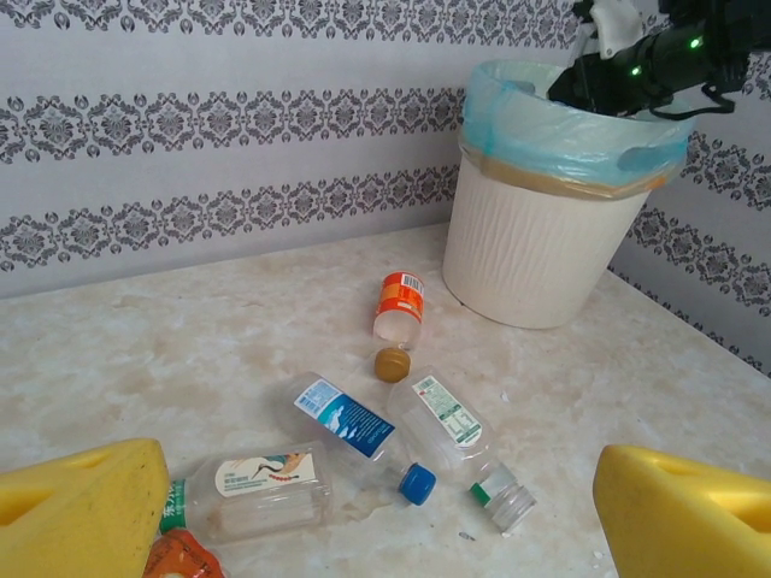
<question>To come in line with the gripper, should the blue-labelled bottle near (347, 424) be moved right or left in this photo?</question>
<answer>right</answer>
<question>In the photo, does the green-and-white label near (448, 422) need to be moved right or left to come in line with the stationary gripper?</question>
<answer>left</answer>
